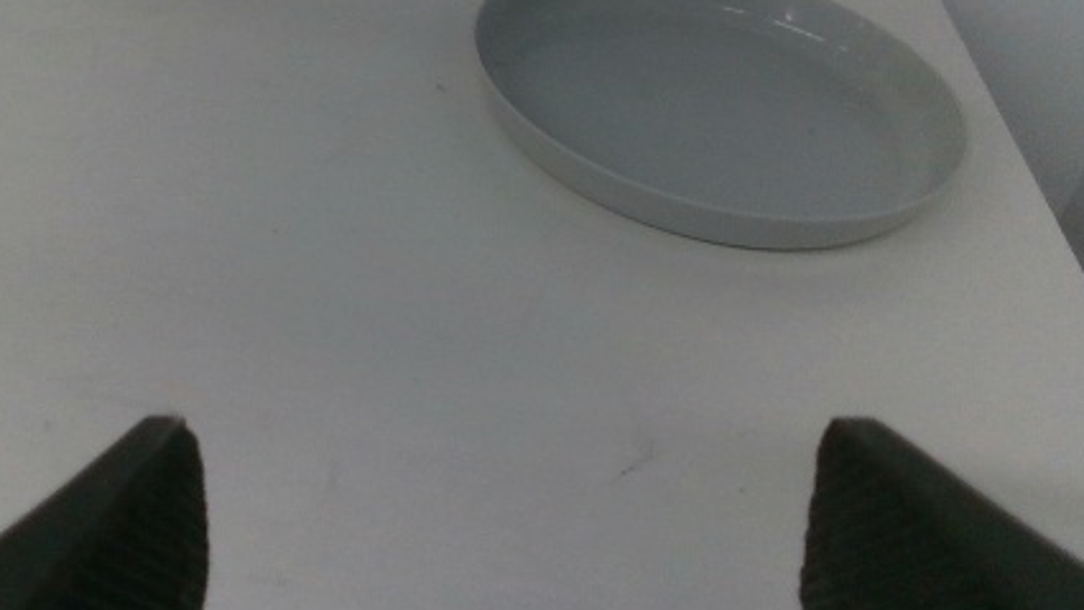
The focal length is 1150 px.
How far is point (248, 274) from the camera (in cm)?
33.3
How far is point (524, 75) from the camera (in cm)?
44.4
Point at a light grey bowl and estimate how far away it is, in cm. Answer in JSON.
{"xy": [712, 98], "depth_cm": 45.0}
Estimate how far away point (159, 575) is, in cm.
10.1
